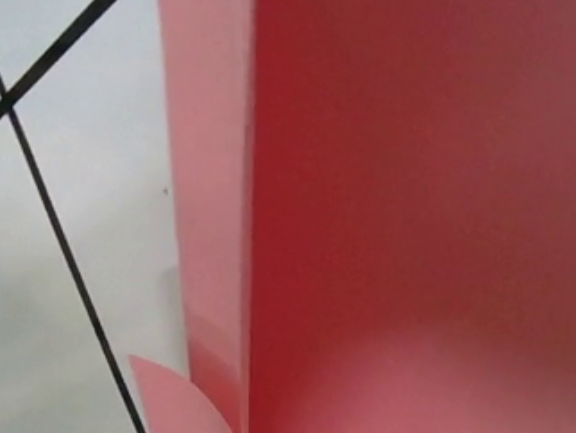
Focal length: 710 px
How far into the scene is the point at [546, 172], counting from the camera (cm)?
Its depth is about 10.1 centimetres.
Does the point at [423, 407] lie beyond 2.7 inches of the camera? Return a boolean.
true
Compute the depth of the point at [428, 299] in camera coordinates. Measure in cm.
11.4 centimetres or so.
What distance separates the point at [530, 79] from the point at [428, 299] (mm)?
Best guess: 36 millimetres.
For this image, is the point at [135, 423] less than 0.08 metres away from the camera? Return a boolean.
false
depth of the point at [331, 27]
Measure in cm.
About 11.6 centimetres.
